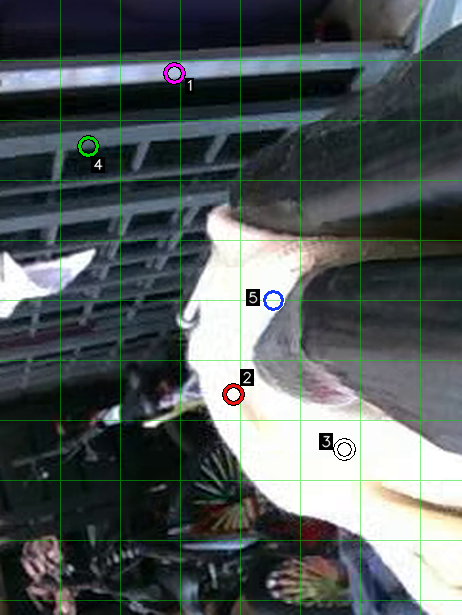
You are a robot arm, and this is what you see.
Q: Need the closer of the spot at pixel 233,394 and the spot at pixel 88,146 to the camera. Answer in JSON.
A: {"answer": "spot at pixel 233,394"}
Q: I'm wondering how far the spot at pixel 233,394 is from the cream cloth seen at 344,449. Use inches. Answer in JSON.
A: {"answer_in": 0.8}
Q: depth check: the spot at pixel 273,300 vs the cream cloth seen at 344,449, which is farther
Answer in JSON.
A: {"answer": "cream cloth seen at 344,449"}
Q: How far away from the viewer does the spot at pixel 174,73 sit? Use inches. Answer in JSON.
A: {"answer_in": 51.3}
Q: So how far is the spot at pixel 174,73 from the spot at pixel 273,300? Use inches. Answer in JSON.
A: {"answer_in": 50.3}
